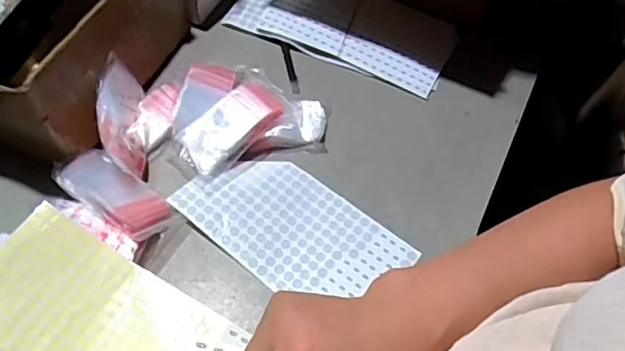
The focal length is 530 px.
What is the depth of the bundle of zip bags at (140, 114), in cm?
57.1
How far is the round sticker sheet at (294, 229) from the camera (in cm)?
55.2
